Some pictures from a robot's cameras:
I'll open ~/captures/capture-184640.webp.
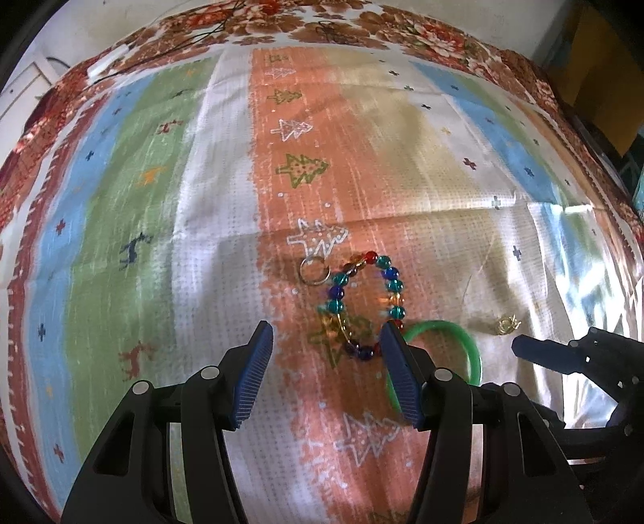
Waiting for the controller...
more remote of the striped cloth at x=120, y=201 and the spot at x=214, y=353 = The striped cloth at x=120, y=201
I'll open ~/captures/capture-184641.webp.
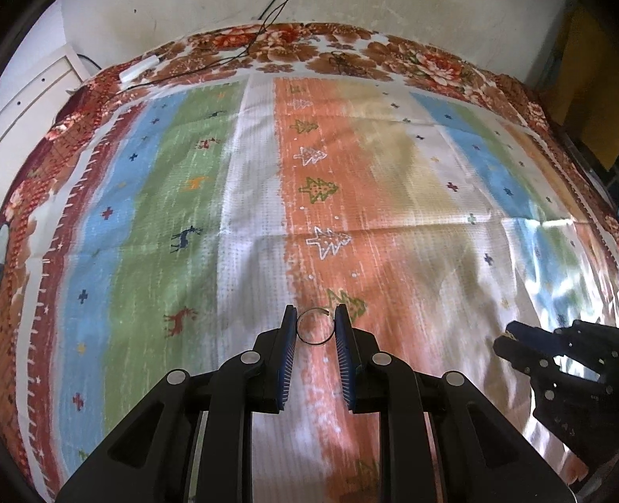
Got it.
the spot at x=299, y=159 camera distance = 29 centimeters
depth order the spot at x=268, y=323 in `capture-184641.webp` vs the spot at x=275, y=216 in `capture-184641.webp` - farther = The spot at x=275, y=216 in `capture-184641.webp`
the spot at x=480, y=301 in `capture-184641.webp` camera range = 21 centimeters
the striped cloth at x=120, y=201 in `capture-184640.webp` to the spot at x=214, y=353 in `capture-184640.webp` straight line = 17 centimeters
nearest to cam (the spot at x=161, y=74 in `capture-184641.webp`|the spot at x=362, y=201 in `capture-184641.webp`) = The spot at x=362, y=201 in `capture-184641.webp`
